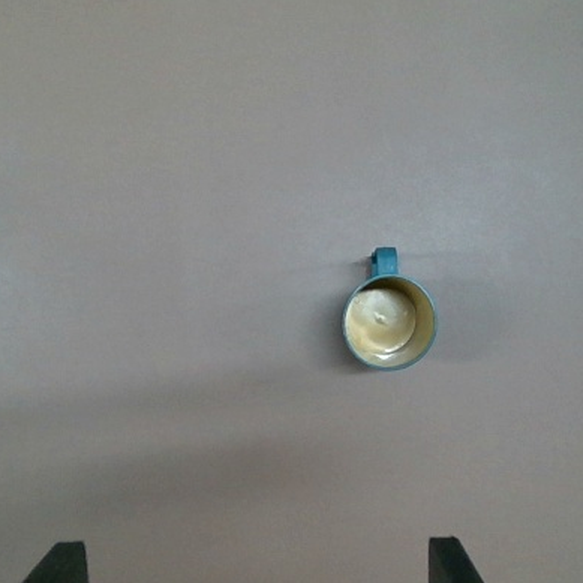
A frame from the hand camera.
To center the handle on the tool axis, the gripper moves 9 cm to the right and 9 cm up.
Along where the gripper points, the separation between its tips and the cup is 43 cm.
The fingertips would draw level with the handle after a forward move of 38 cm.
